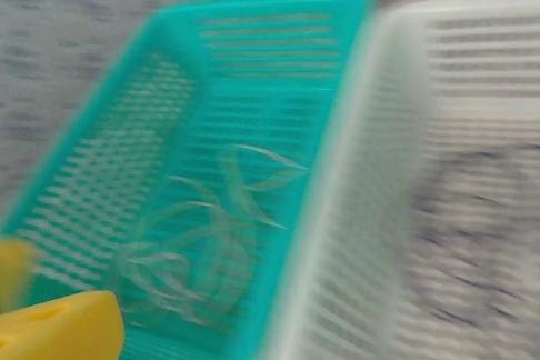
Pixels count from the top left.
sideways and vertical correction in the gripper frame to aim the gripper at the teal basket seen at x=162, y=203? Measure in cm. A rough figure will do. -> left 17 and down 17
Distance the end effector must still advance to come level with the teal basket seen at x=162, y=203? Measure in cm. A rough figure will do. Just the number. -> 31
